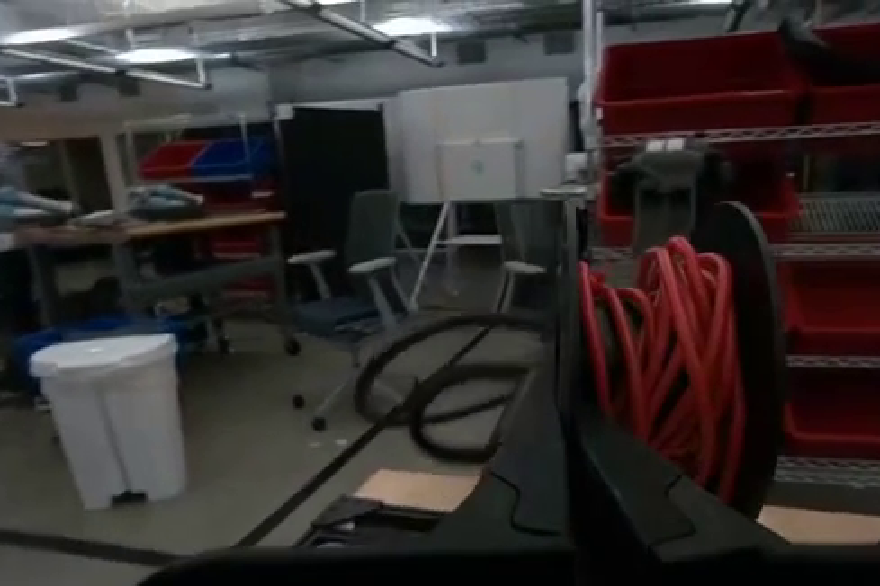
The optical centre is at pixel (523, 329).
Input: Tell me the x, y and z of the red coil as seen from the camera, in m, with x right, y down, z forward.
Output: (0.030, 0.013, 0.115)
